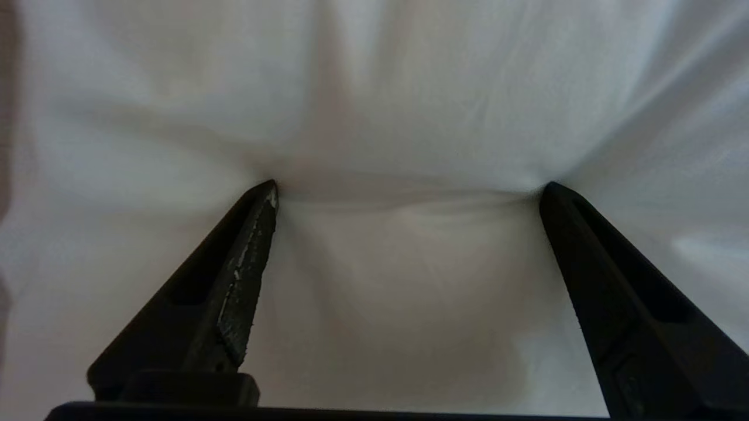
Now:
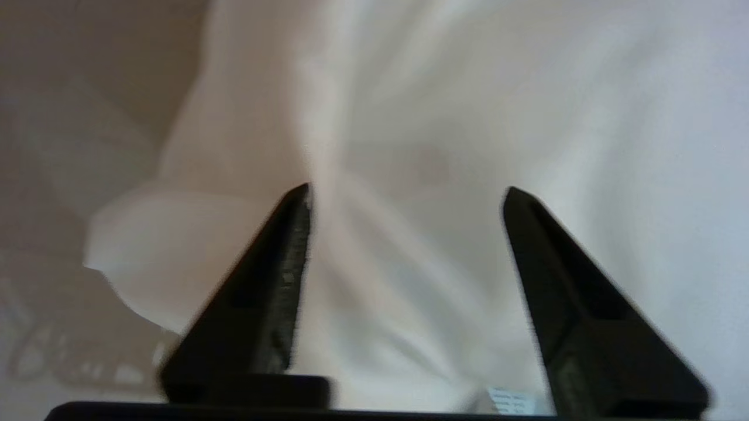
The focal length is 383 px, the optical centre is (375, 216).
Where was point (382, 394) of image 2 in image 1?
out of view
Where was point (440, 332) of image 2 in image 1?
out of view
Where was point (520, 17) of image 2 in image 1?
out of view
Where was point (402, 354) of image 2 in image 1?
out of view
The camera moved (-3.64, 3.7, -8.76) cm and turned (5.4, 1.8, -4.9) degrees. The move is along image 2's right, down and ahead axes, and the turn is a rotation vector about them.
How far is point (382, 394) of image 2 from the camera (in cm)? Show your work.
In image 1: out of view, so can't triangulate
Estimated depth ≈ 17.2 cm
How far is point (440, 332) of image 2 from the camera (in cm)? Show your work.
In image 1: out of view, so can't triangulate
Estimated depth ≈ 16.6 cm
